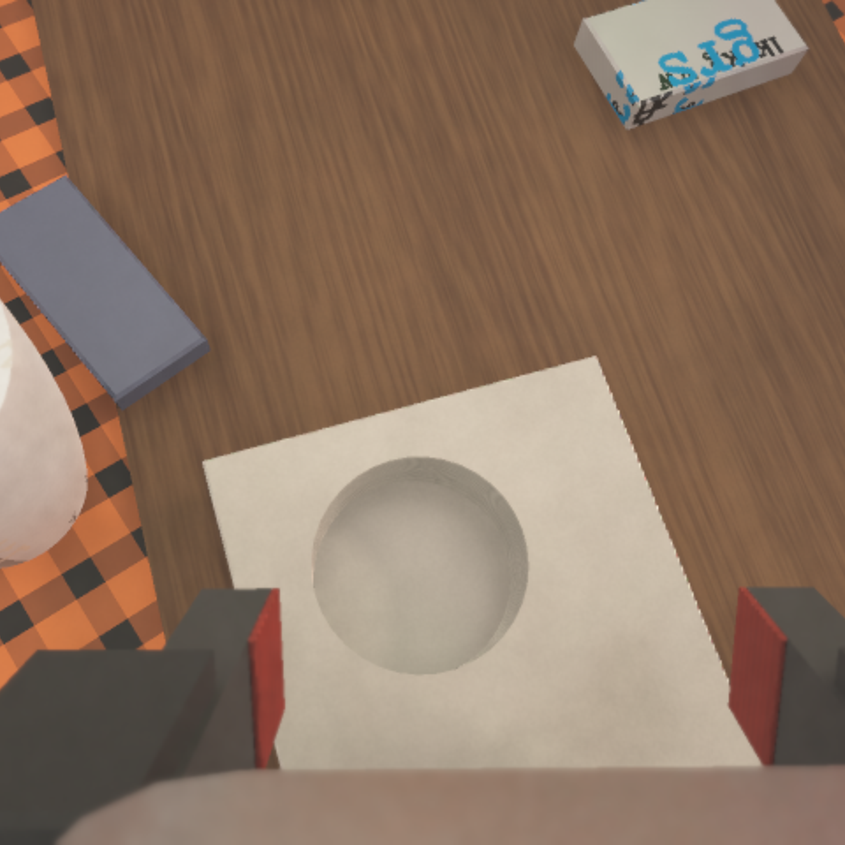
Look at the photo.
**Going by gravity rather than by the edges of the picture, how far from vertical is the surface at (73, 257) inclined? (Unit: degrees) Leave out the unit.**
90

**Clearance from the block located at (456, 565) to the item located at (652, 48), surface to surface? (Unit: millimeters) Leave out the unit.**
77

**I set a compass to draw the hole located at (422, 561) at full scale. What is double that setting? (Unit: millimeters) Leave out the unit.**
41

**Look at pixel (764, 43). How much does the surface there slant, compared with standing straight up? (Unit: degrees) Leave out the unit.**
90

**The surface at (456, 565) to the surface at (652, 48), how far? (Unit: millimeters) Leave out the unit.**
144

